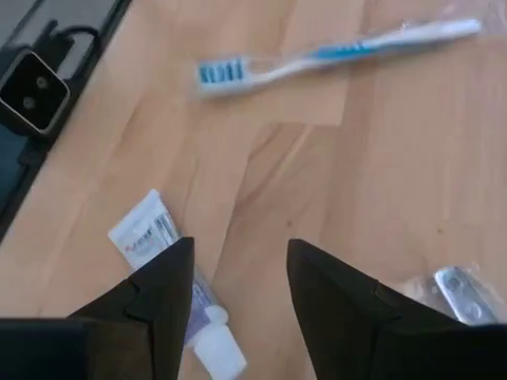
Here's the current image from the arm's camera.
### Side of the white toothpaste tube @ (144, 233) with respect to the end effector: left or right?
Left

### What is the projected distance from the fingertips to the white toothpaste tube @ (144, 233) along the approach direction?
Around 6.0 cm

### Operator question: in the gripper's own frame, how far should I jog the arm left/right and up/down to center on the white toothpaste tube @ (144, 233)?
Left: 4.7 cm, down: 2.5 cm

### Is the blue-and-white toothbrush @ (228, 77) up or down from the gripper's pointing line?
Up

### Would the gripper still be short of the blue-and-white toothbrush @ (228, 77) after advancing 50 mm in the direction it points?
Yes

